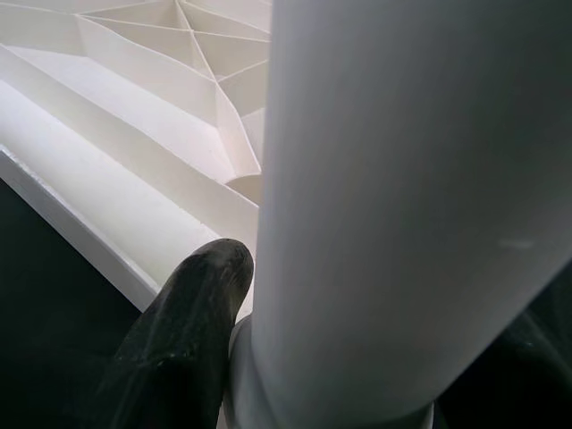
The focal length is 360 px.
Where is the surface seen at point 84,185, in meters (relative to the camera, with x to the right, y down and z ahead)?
(-0.106, -0.013, 0.188)

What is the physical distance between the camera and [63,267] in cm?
15.6

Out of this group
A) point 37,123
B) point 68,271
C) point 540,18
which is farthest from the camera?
point 37,123

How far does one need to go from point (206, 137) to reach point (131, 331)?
18.2cm

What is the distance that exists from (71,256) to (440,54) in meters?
0.168

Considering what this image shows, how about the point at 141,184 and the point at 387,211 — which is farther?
the point at 141,184

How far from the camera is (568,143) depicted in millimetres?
41

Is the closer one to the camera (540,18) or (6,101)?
(540,18)

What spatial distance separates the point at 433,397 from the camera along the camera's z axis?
64 mm

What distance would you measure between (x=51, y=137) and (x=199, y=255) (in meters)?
0.187

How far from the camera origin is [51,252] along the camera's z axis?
16.0 cm

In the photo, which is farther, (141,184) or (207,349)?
(141,184)

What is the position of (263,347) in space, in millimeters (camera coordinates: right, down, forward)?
(-4, 24, 63)

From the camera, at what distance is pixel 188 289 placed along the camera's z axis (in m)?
0.065

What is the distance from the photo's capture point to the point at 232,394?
68 millimetres

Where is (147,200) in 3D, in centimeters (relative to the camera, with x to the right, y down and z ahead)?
(-7.1, -0.5, 18.6)

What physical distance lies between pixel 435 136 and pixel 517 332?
4.1 cm

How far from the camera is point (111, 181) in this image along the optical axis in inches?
7.56

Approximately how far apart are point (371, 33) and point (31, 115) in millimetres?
248

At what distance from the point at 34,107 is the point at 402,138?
0.257 meters

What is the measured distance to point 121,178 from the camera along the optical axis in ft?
0.639

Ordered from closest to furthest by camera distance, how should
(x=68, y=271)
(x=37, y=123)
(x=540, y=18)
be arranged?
(x=540, y=18)
(x=68, y=271)
(x=37, y=123)

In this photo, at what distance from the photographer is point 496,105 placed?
0.040m
